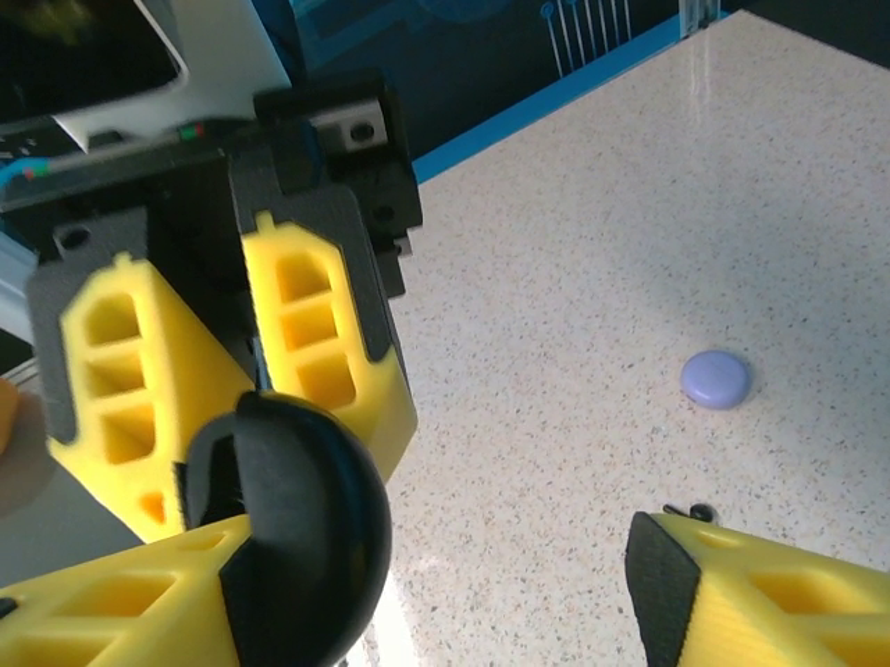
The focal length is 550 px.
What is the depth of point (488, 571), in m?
0.416
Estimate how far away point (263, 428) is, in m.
0.084
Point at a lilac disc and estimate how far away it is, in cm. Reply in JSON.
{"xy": [715, 378], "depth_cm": 42.0}
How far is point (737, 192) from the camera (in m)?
0.541
